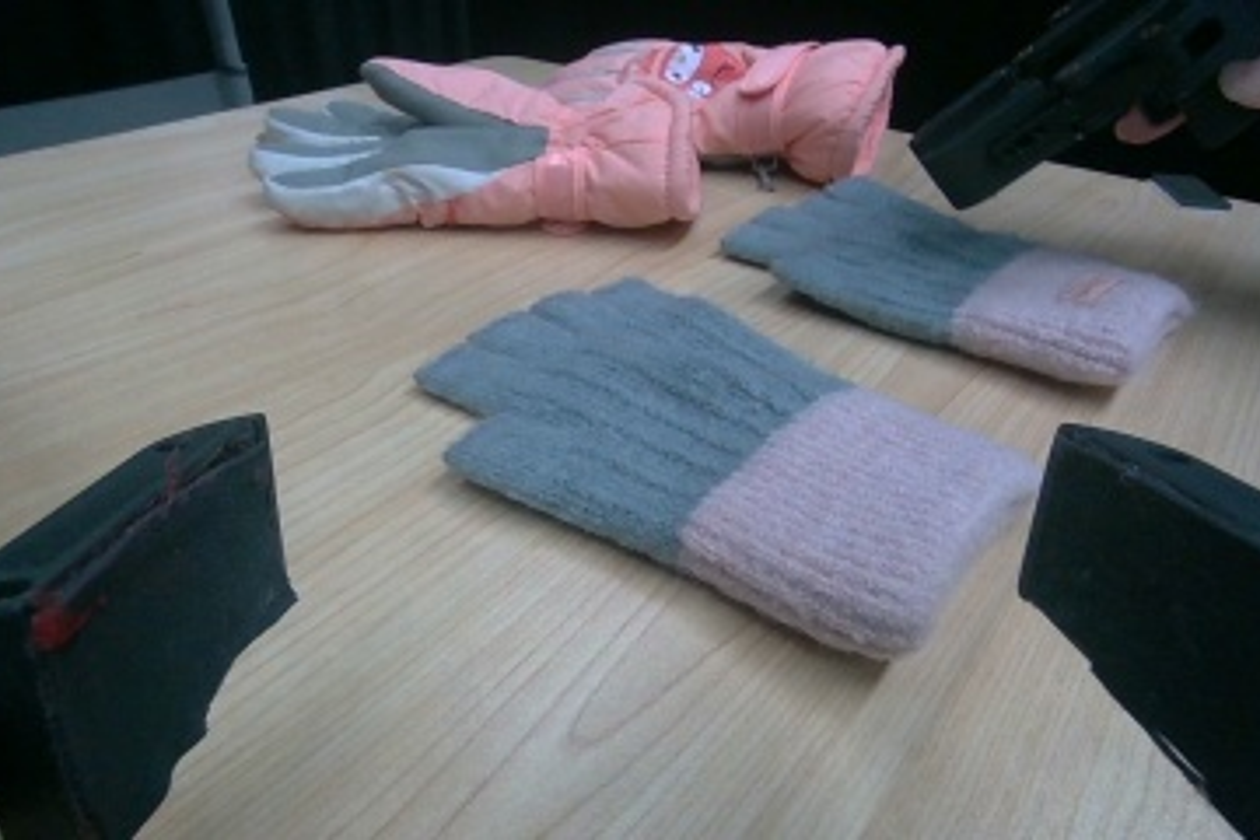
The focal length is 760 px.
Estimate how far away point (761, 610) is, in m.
0.157
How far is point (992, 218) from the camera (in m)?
0.351
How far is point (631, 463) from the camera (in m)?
0.186
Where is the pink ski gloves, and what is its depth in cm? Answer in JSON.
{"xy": [663, 106], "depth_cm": 32.5}
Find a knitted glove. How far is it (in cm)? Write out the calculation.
Location: (964, 285)
Edges: (756, 215), (1154, 348)
Size in pixels = sqrt((1154 - 756)**2 + (348 - 215)**2) = 420 px
Physical size ~ 14.8 cm
Depth = focal length * physical size / size in pixels = 760 * 14.8 / 420 = 26.8 cm
